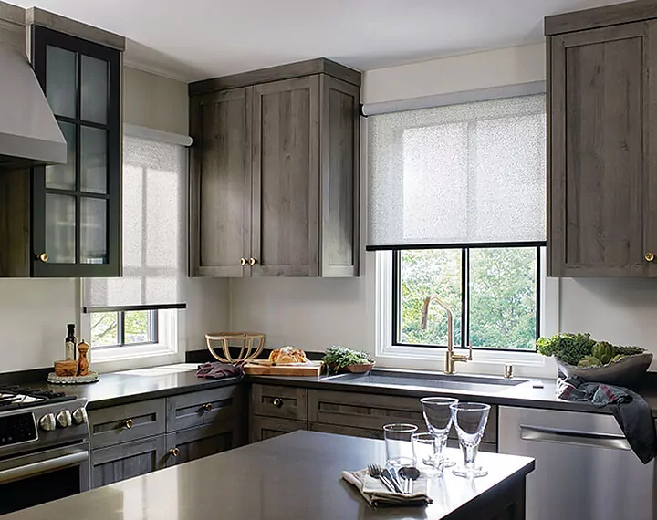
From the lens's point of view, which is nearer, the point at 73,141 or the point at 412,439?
the point at 412,439

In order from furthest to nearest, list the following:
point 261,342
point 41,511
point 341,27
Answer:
point 261,342 > point 341,27 > point 41,511

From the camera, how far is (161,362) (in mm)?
4375

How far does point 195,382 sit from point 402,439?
2.02 m

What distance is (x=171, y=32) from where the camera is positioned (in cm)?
362

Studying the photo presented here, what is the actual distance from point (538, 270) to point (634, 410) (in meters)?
1.16

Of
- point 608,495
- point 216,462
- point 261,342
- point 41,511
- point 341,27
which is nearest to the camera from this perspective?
point 41,511

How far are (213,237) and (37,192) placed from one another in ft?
4.19

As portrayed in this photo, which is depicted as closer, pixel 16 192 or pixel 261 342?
pixel 16 192

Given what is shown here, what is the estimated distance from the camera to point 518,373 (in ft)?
12.7

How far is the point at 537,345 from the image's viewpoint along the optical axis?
350 cm

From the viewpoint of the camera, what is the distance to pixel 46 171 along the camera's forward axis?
3.37 meters

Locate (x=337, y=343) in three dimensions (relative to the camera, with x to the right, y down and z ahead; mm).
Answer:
(49, 476, 4441)

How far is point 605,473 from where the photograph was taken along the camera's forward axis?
2.98 metres

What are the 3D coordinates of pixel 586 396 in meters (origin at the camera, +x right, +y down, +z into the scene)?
(1.02, 0.54, 3.08)

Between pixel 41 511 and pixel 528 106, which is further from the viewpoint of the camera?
pixel 528 106

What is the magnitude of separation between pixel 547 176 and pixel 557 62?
0.50 metres

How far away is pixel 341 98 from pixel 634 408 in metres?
2.22

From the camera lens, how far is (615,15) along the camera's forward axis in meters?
3.28

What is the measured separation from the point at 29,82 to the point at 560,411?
99.8 inches

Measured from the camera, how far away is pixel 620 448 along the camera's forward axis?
2.95 meters

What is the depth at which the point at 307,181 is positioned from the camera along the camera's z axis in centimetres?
410

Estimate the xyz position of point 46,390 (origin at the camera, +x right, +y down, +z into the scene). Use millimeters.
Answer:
(-1223, 565, 3381)
